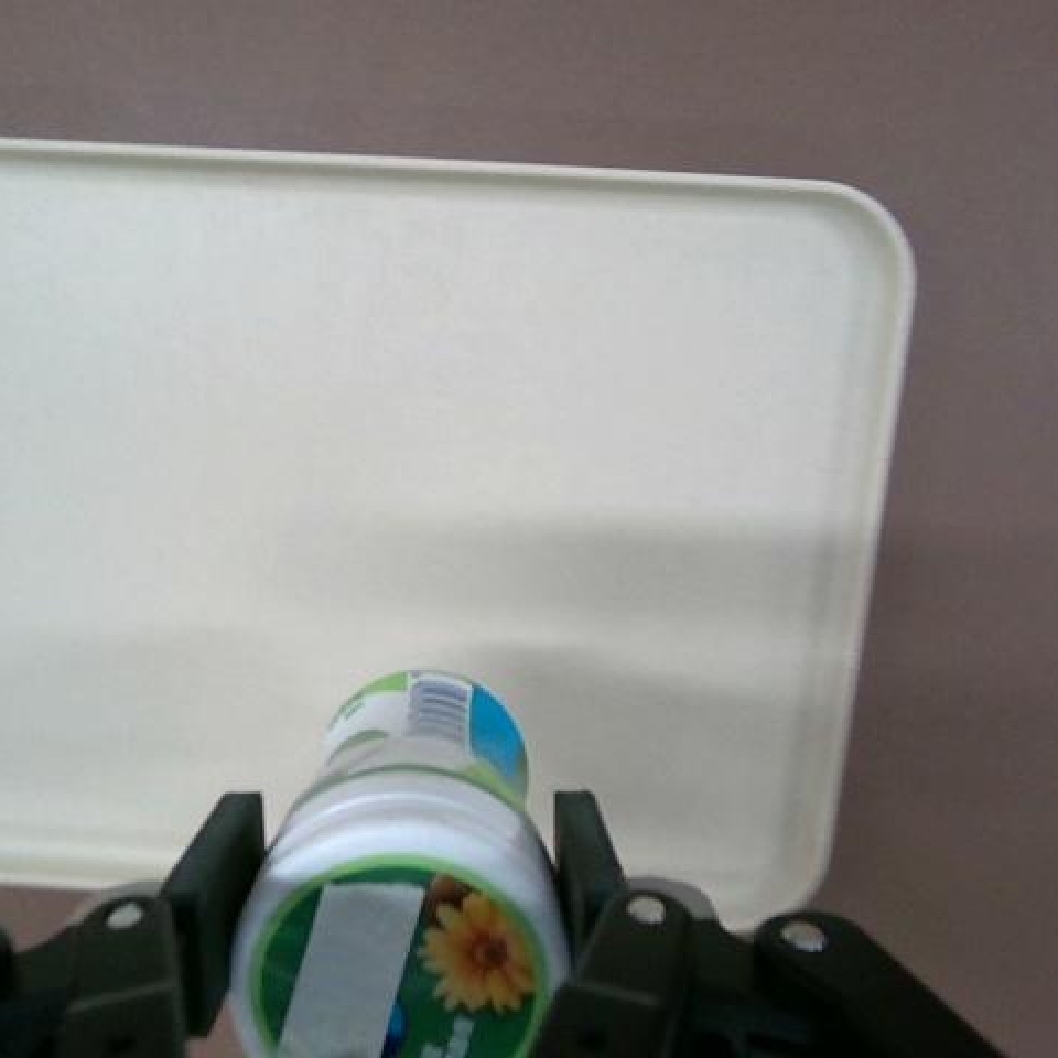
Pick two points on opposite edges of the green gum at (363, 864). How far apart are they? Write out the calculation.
Actual span: about 4.5 cm
Opposite edges: (263, 864), (549, 864)
Span in pixels = 549 - 263 = 286 px
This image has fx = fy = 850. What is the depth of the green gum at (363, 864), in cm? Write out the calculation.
Depth = focal length * actual span / span in pixels = 850 * 4.5 / 286 = 13.4 cm
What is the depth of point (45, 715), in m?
0.322
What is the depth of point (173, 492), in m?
0.304
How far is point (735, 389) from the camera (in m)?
0.293
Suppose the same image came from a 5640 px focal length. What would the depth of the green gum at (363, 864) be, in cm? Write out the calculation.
Depth = focal length * actual span / span in pixels = 5640 * 4.5 / 286 = 88.7 cm
